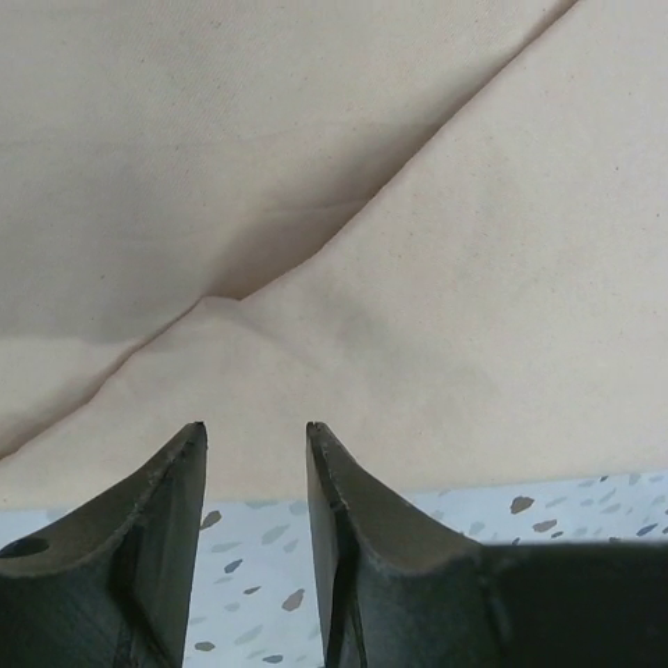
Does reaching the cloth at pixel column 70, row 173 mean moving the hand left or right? left
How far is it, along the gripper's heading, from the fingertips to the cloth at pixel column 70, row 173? around 4.7 cm
